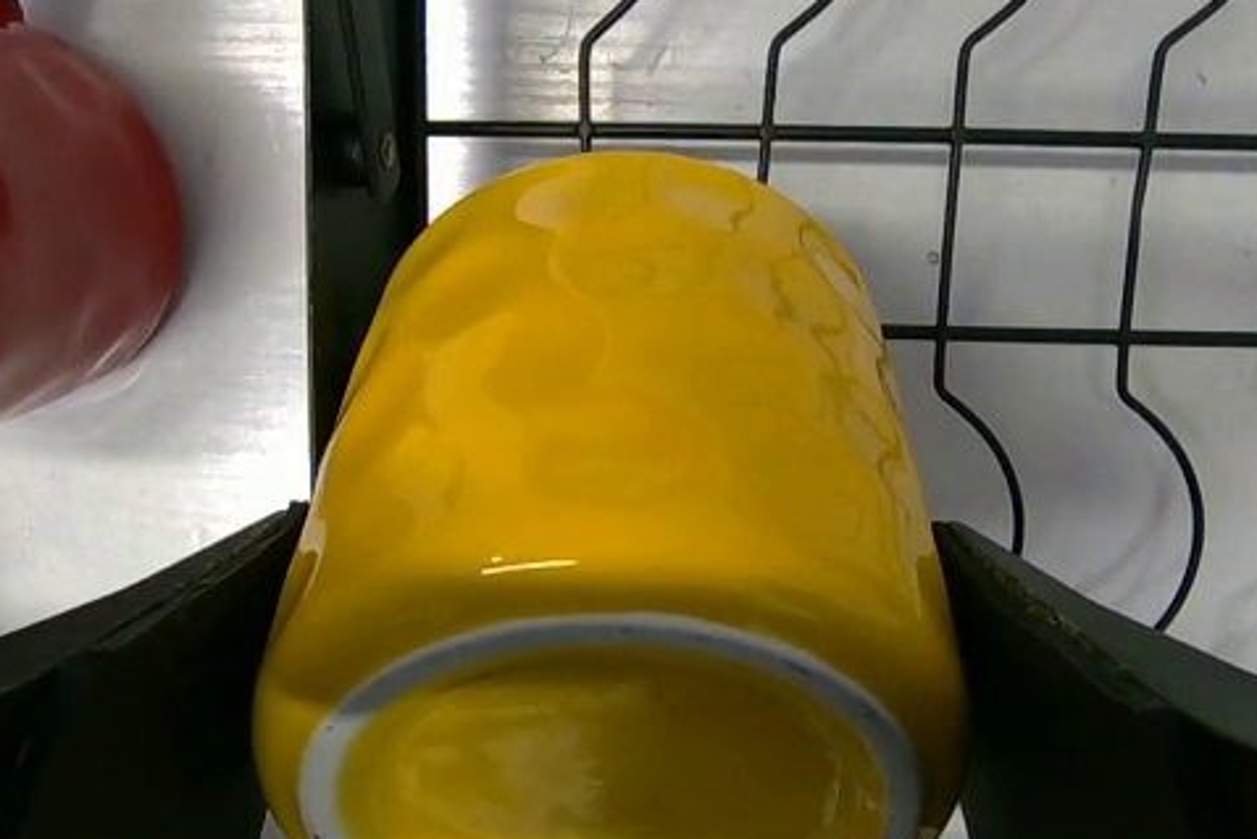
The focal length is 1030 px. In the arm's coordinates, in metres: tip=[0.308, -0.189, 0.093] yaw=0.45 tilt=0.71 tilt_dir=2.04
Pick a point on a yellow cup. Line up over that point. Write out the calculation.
Yellow cup: pixel (608, 698)
Going straight down, the gripper lands at: (620, 539)
Error right in the image ≈ 0.002 m
Error up in the image ≈ 0.000 m
Image right, in the arm's axes = (cos(yaw), sin(yaw)) = (cos(0.45), sin(0.45)) = (0.900, 0.435)
Image up, in the arm's axes = (-sin(yaw), cos(yaw)) = (-0.435, 0.900)
Move = error right × image right + error up × image up = 0.002 × (0.900, 0.435) + 0.000 × (-0.435, 0.900) = (0.002, 0.001) m
New position = tip + move = (0.308, -0.189) + (0.002, 0.001) = (0.310, -0.188) m
Distance to move = √(0.002² + 0.001²) = 0.002 m
Lined up already (within 0.02 m)? 0.002 < 0.02, so yes
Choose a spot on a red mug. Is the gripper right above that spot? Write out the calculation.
Red mug: pixel (1, 201)
Going straight down, the gripper lands at: (620, 539)
Error right in the image ≈ -0.103 m
Error up in the image ≈ 0.049 m
Image right, in the arm's axes = (cos(yaw), sin(yaw)) = (cos(0.45), sin(0.45)) = (0.900, 0.435)
Image up, in the arm's axes = (-sin(yaw), cos(yaw)) = (-0.435, 0.900)
Move = error right × image right + error up × image up = -0.103 × (0.900, 0.435) + 0.049 × (-0.435, 0.900) = (-0.114, -0.001) m
New position = tip + move = (0.308, -0.189) + (-0.114, -0.001) = (0.194, -0.190) m
Distance to move = √((-0.114)² + (-0.001)²) = 0.114 m
Lined up (within 0.02 m)? 0.114 ≥ 0.02, so no
